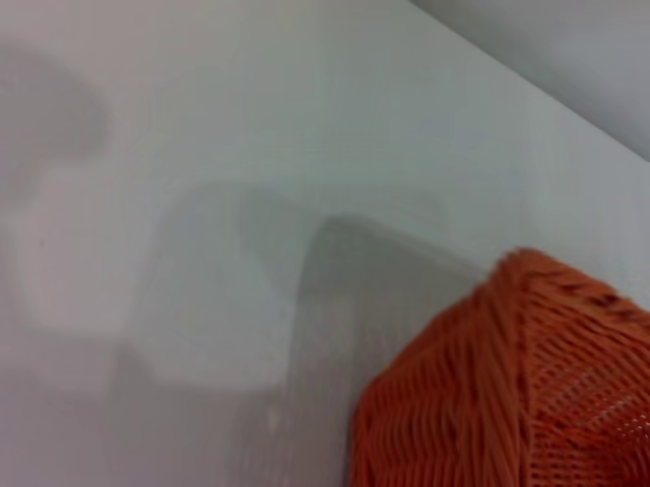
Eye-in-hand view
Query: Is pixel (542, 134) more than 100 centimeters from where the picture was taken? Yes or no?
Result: No
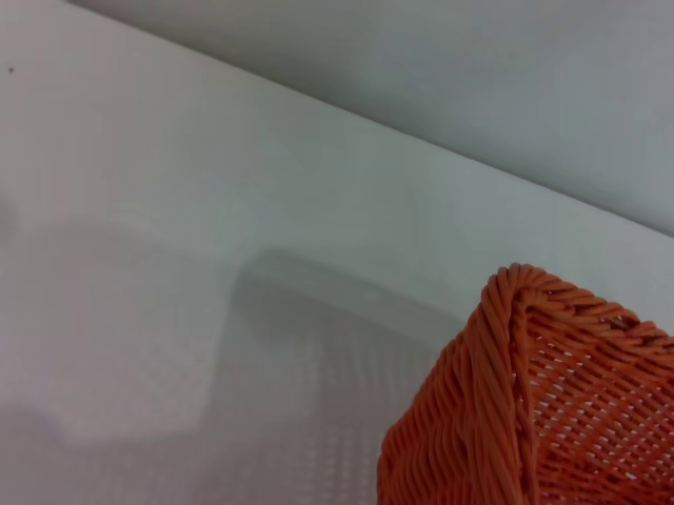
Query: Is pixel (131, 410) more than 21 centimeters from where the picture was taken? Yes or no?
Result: Yes
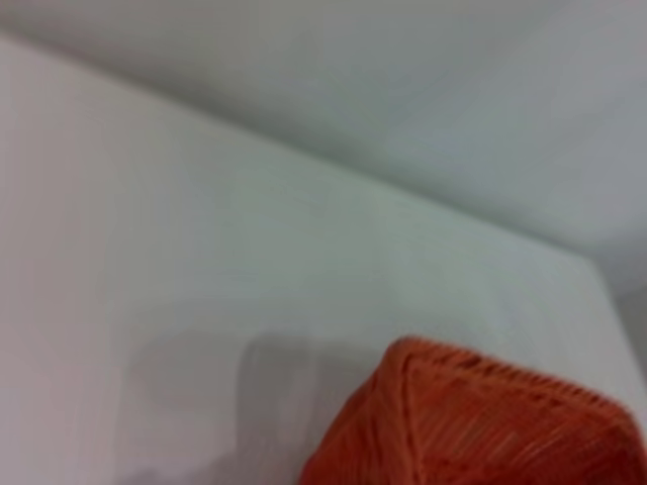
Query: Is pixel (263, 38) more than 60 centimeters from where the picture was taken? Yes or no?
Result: No
